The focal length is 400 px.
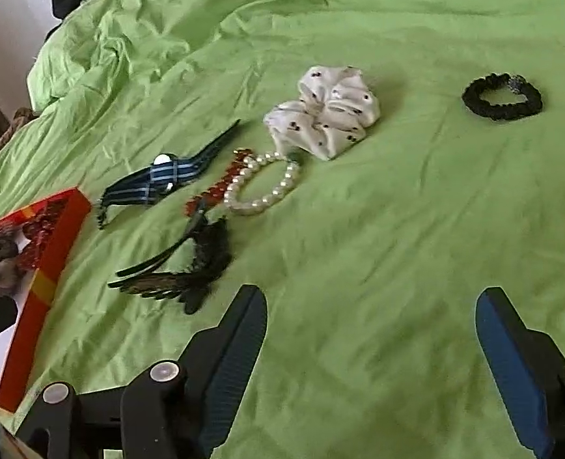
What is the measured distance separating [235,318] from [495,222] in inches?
5.83

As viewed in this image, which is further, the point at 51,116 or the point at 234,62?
the point at 51,116

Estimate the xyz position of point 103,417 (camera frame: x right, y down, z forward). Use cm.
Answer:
(-4.1, 4.1, 7.5)

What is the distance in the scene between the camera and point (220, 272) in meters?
0.269

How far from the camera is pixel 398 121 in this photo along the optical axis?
27.1 centimetres

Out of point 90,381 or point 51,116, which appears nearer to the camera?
point 90,381

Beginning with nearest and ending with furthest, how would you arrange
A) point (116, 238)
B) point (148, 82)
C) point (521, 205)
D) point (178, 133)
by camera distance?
point (521, 205), point (116, 238), point (178, 133), point (148, 82)

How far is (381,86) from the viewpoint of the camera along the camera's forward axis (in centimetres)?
30.7

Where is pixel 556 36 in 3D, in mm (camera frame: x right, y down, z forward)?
(209, -151, 231)

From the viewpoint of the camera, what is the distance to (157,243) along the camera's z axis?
1.050ft

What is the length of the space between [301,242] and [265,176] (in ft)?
0.296

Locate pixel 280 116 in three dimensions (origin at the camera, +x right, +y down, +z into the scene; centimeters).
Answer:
(-0.3, -8.3, 29.0)

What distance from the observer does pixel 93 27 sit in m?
0.649

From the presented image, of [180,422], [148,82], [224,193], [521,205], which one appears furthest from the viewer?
[148,82]

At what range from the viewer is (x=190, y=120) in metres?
0.430

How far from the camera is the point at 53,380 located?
27.1 centimetres

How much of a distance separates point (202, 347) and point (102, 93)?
0.659 metres

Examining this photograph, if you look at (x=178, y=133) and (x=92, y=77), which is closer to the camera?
(x=178, y=133)

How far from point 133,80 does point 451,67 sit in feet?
1.753

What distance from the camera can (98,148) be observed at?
53.4 cm

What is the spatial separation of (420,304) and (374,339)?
0.094ft

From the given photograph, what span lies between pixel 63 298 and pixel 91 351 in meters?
0.088

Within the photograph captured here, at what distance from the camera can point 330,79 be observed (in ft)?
0.958
